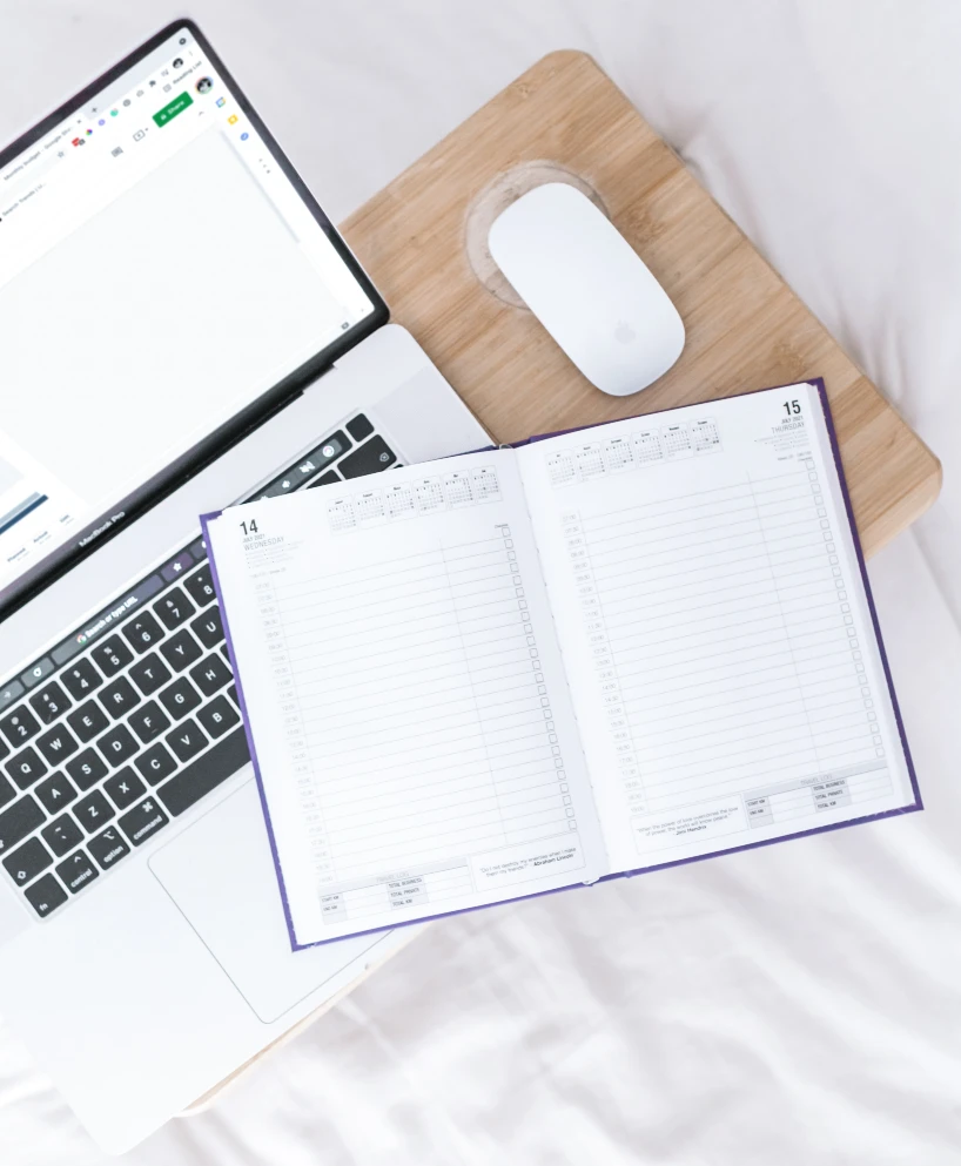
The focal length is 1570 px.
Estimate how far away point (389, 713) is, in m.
0.736
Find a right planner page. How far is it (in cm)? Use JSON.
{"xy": [716, 627], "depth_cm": 73.9}
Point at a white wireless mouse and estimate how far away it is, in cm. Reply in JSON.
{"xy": [586, 288], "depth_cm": 75.1}
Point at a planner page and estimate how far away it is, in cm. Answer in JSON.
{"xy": [404, 696], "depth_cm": 73.6}
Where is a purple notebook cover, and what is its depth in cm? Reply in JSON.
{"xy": [640, 870], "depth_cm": 73.6}
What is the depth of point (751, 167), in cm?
94.1
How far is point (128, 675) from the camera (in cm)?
75.3
